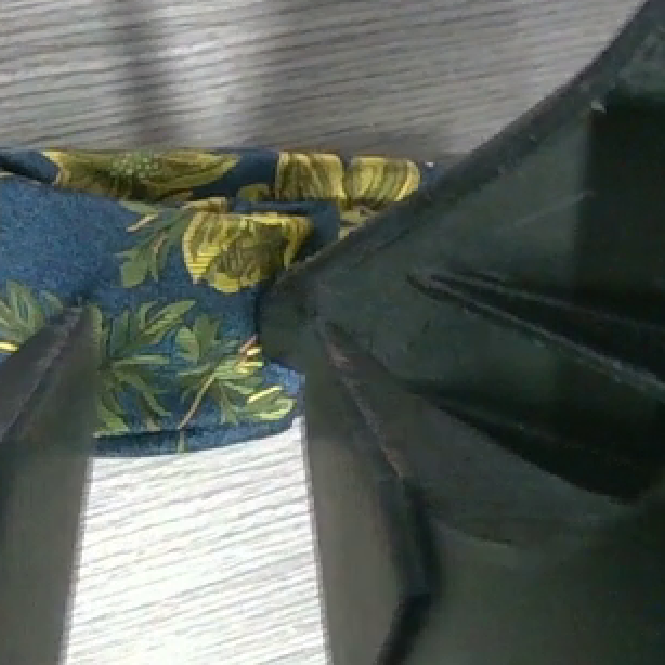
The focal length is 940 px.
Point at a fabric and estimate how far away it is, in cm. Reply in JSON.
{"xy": [150, 239], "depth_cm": 15.1}
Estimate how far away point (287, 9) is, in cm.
17.8
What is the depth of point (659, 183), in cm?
11.3
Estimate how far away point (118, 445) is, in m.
0.16
